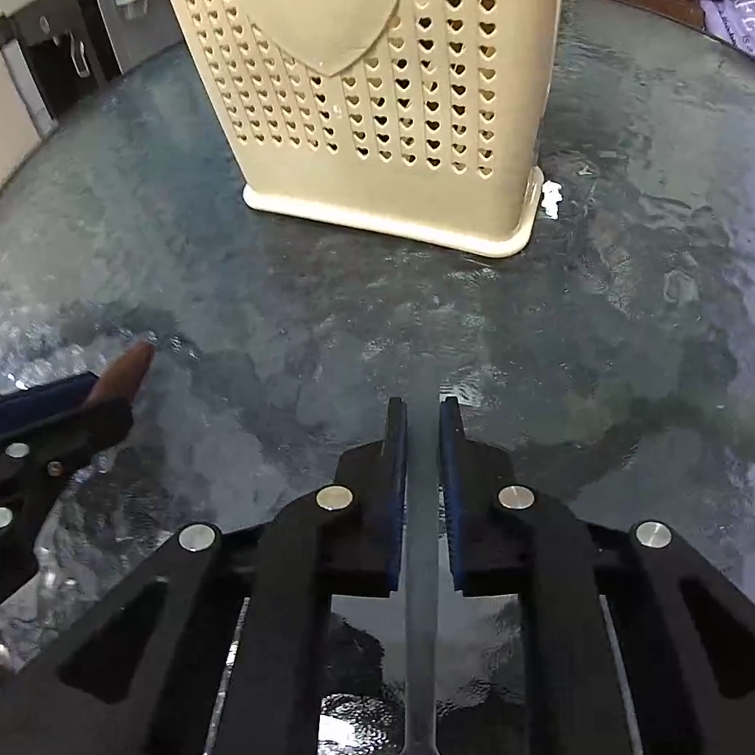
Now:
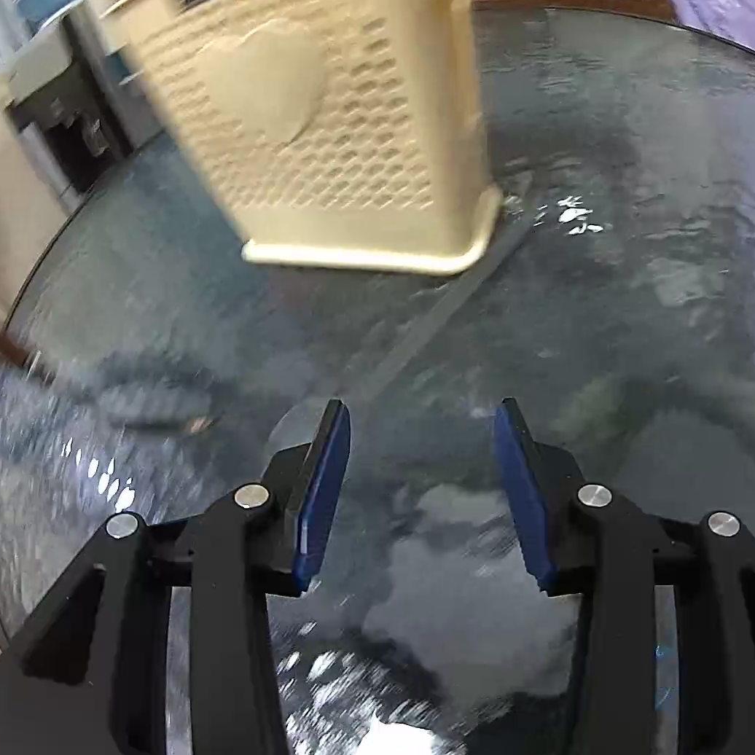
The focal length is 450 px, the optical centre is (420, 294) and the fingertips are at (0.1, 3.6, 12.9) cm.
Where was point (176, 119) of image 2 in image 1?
[191, 30]
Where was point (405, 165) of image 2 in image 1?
[472, 125]
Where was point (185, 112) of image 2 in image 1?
[204, 21]
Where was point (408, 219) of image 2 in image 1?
[456, 188]
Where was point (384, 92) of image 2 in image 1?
[470, 34]
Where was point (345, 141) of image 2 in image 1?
[404, 85]
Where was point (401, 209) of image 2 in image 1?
[453, 175]
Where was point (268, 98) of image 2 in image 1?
[317, 18]
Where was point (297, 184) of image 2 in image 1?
[328, 127]
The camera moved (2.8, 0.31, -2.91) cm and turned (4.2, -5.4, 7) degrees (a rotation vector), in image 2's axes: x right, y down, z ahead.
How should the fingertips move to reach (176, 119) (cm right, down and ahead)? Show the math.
In image 1: (191, 30)
Lens distortion: too large to triangulate
Depth by eye ≈ 17.2 cm
Right of the camera ≈ -11.1 cm
Down from the camera ≈ -8.0 cm
From the fingertips = (right, down, depth) − fingertips = (-11.1, -8.0, 17.2) − (0.1, 3.6, 12.9) = (-11.2, -11.6, 4.3) cm
Would the fingertips close on that exact spot? no
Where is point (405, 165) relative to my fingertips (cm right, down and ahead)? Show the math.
In image 1: (472, 125)
Lens distortion: small
With the camera's turn undone = (472, 125) rotated by (-4.2, 5.4, -7) degrees = (495, 152)
Parallax in x = 495 − 405 = 90 px
Pixels from centre = 495 − 420 = 75 px
Depth = (focal length × move right − pixels from centre × move ahead) / parallax = (450 × 2.8 − 75 × (-2.91)) / 90 = (1260 − (-218.25)) / 90 = 1478.25 / 90 = 16.4 cm
Right of the camera = (x − centre x) × depth / focal length = (405 − 420) × 16.4 / 450 = -0.5 cm
Down from the camera = (y − centre y) × depth / focal length = (165 − 294) × 16.4 / 450 = -4.7 cm
From the fingertips = (right, down, depth) − fingertips = (-0.5, -4.7, 16.4) − (0.1, 3.6, 12.9) = (-0.6, -8.3, 3.5) cm
Would the fingertips close on that exact spot? no
